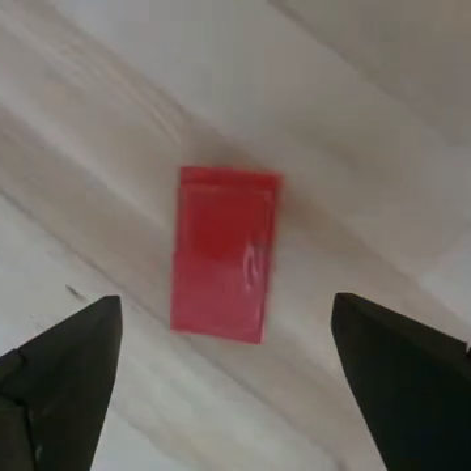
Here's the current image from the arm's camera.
Is the gripper going to be short of the red block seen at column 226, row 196 even after moving 4 inches in the direction it points?
no

As seen by the hand camera, should the hand move up or down to line up on the red block?
up

